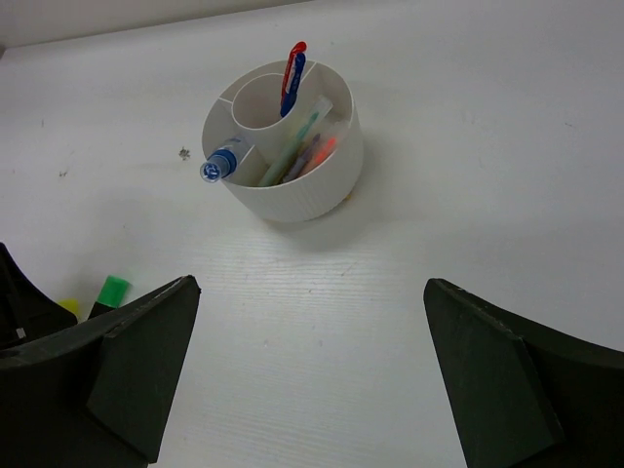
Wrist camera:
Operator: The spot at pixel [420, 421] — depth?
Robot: ~30.4 cm
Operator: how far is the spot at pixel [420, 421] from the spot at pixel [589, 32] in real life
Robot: ~43.3 cm
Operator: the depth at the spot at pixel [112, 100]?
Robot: ~58.4 cm
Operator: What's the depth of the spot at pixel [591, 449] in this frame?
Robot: ~6.3 cm
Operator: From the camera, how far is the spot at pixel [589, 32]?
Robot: ~40.6 cm
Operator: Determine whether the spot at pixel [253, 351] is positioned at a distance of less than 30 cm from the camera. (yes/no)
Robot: no
